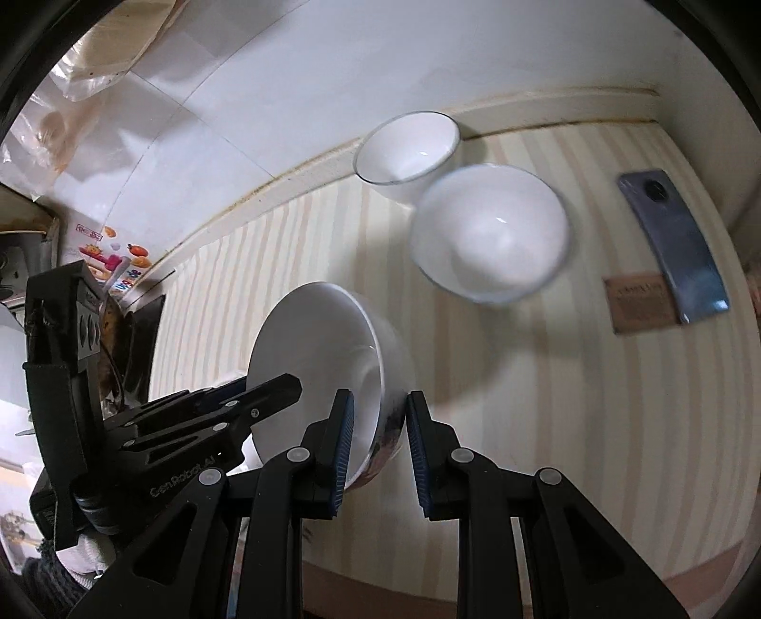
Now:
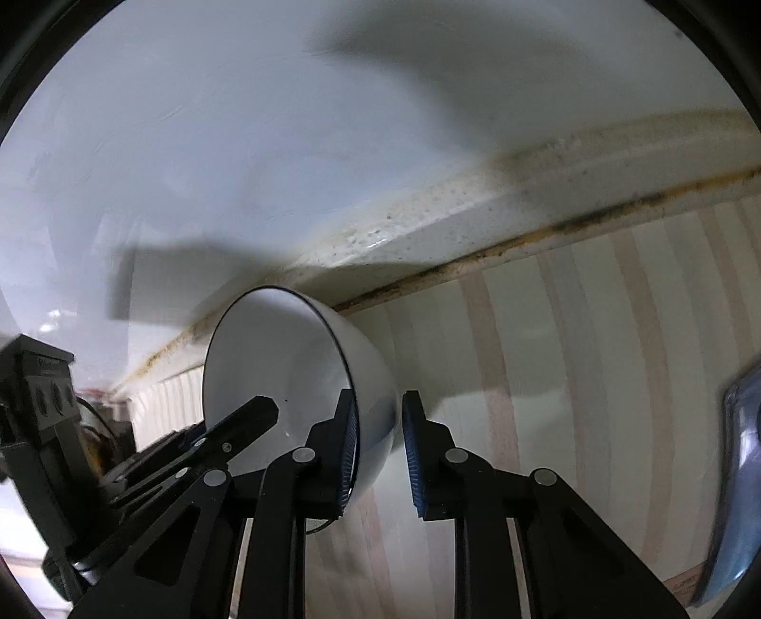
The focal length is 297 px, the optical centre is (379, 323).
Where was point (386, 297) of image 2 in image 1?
hidden
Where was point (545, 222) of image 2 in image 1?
[522, 122]
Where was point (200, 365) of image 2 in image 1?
[306, 192]
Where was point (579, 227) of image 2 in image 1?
[537, 127]
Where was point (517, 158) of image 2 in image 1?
[510, 94]
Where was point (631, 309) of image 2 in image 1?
[558, 149]
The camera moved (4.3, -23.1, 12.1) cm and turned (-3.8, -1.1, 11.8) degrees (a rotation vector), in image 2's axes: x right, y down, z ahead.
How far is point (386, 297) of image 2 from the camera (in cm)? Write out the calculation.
Same point in image 1: hidden, so can't triangulate
Depth: about 15.7 cm
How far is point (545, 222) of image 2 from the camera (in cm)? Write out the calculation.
Same point in image 1: (522, 122)
Lens distortion: too large to triangulate
Depth: about 11.0 cm
